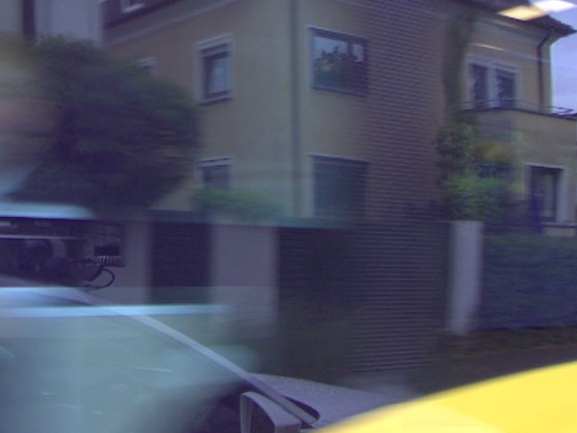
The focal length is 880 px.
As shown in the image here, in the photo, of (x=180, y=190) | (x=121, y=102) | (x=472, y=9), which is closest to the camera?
(x=121, y=102)

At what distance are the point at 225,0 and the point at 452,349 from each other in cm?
121

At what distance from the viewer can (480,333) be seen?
2.57 meters

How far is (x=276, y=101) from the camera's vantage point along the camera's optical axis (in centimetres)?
168

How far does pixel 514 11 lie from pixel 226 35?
357 centimetres

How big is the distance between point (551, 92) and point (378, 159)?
15.3ft

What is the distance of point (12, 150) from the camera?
1647mm

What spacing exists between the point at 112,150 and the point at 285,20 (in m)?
0.41

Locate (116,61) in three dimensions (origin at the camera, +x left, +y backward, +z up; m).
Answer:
(0.29, -1.48, 0.26)

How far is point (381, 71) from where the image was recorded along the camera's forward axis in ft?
5.51

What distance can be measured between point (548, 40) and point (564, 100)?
2.42ft

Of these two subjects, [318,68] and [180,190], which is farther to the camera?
[180,190]

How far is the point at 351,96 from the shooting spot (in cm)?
169

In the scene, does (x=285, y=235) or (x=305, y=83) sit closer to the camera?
(x=285, y=235)

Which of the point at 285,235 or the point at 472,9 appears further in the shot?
the point at 472,9

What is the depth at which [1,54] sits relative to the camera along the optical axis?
1471mm

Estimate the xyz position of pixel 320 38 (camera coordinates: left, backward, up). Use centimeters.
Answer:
(-5, -156, 29)

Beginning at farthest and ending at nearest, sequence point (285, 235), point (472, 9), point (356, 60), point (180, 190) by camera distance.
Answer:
point (472, 9) → point (180, 190) → point (356, 60) → point (285, 235)

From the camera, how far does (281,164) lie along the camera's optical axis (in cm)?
168

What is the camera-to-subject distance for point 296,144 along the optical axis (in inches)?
65.9

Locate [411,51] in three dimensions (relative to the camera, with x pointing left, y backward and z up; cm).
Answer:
(-22, -172, 29)

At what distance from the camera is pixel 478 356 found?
8.33 feet

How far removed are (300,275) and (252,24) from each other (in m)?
0.48
